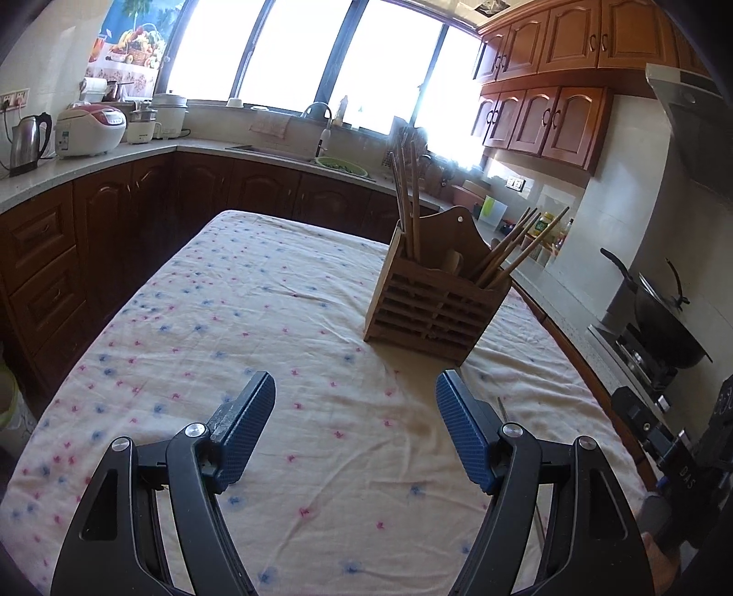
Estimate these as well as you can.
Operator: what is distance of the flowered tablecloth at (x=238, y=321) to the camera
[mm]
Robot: roughly 300 millimeters
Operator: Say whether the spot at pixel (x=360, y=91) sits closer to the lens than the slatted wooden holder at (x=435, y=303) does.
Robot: nope
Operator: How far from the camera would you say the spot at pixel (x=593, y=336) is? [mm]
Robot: roughly 501 millimeters
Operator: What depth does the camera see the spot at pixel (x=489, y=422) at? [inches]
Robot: roughly 3 inches
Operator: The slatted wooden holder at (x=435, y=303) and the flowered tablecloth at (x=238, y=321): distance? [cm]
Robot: roughly 22 centimeters
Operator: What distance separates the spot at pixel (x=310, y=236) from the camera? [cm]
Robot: roughly 58 centimeters
